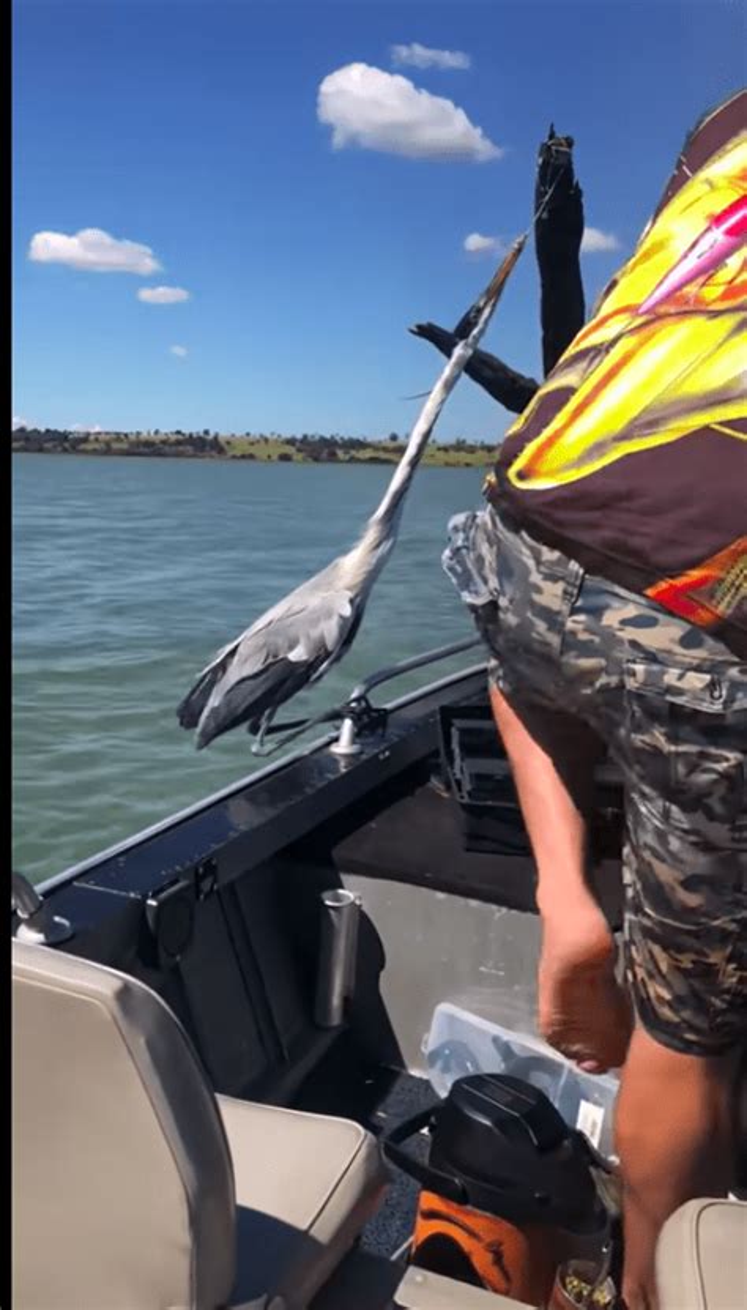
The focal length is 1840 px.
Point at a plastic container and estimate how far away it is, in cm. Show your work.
Location: (519, 1060)
Endpoints: (431, 1028), (612, 1112)
Size in pixels = sqrt((612 - 431)**2 + (1112 - 1028)**2) = 200 px
True size ~ 27.4 cm
Distance = focal length * true size / size in pixels = 1840 * 27.4 / 200 = 252.1 cm
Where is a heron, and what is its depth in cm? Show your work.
Location: (333, 588)
Endpoints: (205, 744), (527, 234)
Size in pixels = sqrt((527 - 205)**2 + (744 - 234)**2) = 603 px
True size ~ 93.5 cm
Distance = focal length * true size / size in pixels = 1840 * 93.5 / 603 = 285.3 cm
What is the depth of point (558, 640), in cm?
179.5
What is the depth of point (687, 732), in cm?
173.0
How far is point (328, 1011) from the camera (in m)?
2.68
